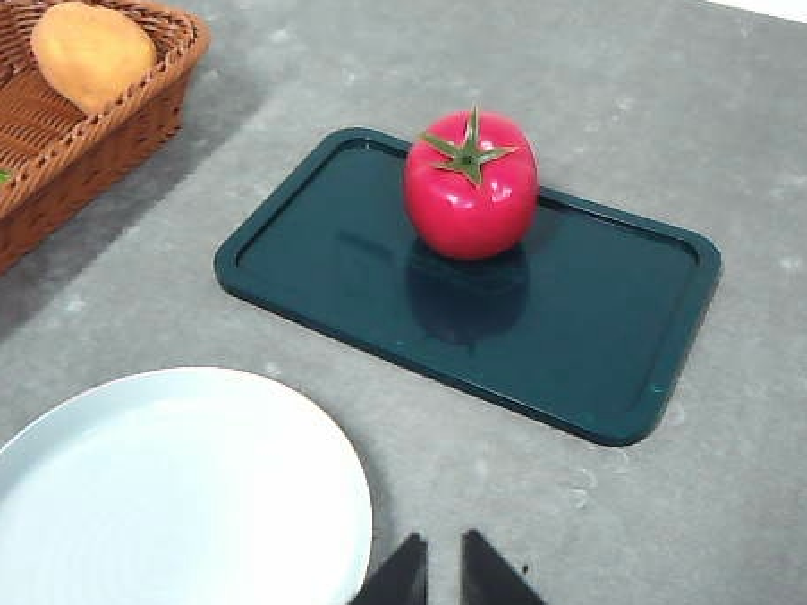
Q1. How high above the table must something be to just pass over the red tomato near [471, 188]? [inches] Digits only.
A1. 3.0

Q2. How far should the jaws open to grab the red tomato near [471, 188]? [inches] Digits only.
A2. 2.9

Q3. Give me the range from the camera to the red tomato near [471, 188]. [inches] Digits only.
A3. 17.0

